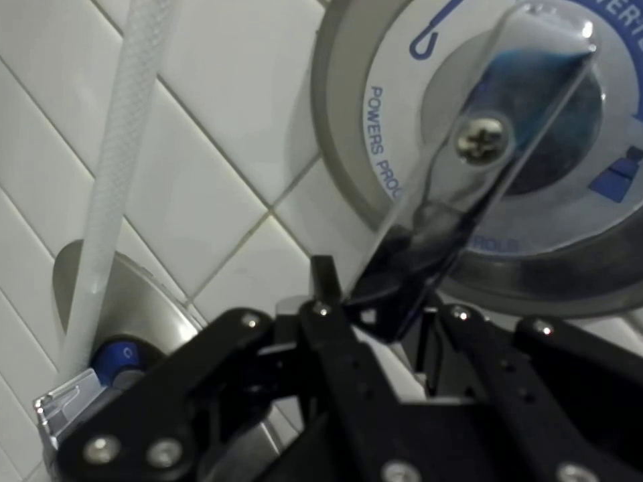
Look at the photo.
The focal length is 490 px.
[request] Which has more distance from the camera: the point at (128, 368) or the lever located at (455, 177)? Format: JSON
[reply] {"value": "point at (128, 368)"}
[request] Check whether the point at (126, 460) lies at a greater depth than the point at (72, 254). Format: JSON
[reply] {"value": false}
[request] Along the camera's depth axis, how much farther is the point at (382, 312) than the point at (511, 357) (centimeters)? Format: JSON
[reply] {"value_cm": 3.2}
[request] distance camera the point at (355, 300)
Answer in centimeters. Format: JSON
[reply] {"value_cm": 13.7}
